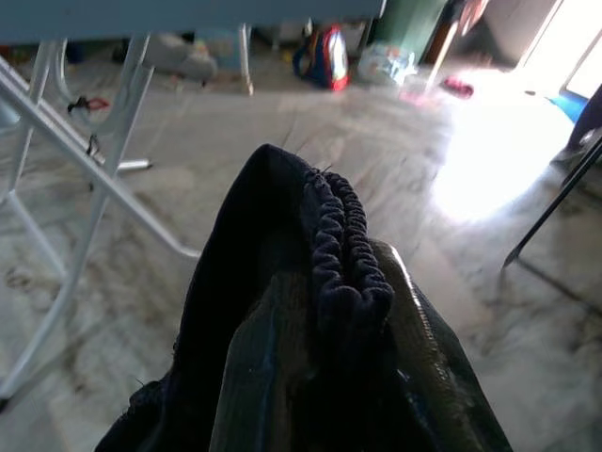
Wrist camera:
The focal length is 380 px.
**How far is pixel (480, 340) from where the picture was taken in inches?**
38.8 inches

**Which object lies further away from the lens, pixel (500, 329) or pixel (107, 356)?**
Pixel (500, 329)

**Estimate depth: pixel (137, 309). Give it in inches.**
34.3 inches

